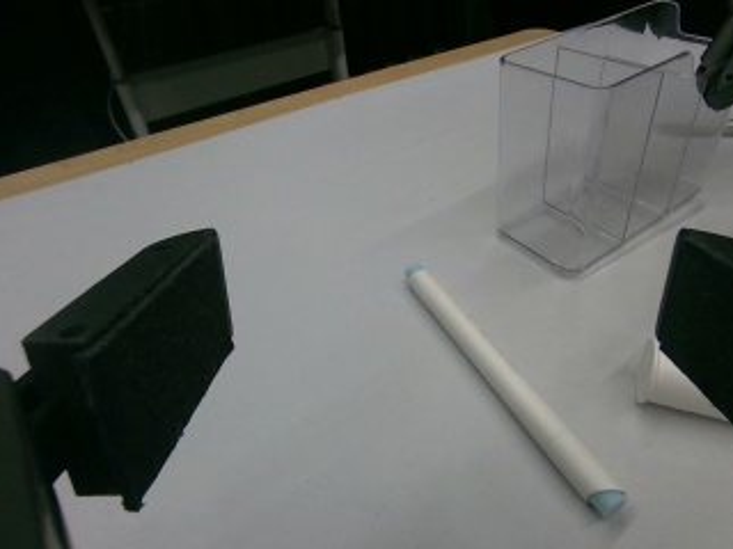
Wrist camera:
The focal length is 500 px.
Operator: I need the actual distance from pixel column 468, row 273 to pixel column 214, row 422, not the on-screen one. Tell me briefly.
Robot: My estimate is 14.7 cm.
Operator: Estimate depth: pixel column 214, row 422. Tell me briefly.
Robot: It's 21.5 cm away.
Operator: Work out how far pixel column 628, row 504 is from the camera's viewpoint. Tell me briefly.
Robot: Somewhere near 16.6 cm.
